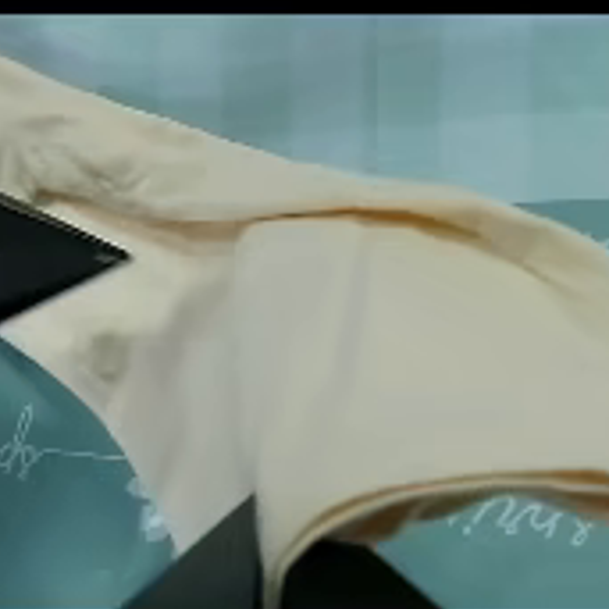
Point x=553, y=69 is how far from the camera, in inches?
around 14.9 in
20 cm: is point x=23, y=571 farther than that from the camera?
yes
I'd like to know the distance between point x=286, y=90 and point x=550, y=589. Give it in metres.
around 0.276 m
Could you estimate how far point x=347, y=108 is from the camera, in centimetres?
around 41.8 cm
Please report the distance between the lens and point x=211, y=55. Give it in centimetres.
around 45.1 cm
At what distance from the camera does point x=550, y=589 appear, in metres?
around 0.365 m
